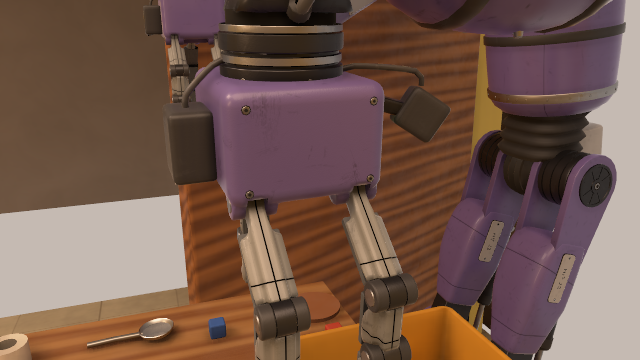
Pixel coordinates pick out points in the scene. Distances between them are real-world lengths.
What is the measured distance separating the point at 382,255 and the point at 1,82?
11.868 feet

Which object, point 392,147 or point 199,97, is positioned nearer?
point 199,97

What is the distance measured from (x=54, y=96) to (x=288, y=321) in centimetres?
356.5

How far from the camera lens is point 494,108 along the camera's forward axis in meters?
1.551

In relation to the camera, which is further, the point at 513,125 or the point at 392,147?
the point at 392,147

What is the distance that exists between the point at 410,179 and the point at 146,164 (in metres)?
2.669

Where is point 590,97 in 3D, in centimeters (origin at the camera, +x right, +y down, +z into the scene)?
(44.9, -13.7, 81.2)

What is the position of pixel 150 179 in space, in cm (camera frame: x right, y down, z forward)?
(-124.8, -0.4, 359.7)

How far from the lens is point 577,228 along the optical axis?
2.766 feet

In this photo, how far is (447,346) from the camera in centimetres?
59.3

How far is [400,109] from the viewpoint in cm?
26.8

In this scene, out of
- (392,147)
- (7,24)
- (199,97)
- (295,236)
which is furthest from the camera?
(7,24)

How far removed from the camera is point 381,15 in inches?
45.92

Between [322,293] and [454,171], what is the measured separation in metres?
0.843

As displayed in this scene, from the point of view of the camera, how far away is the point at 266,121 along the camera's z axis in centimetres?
21.5

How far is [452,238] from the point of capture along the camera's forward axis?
1.052 meters

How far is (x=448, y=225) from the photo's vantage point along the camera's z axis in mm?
1076

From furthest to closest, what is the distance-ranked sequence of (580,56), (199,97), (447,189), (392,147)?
(447,189) → (392,147) → (580,56) → (199,97)

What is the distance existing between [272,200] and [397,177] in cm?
112.4

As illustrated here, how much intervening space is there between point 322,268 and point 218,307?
0.484m

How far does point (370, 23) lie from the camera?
45.25 inches

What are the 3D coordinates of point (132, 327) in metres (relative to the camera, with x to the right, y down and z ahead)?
(-0.273, 0.215, 0.711)

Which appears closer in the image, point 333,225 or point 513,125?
point 513,125
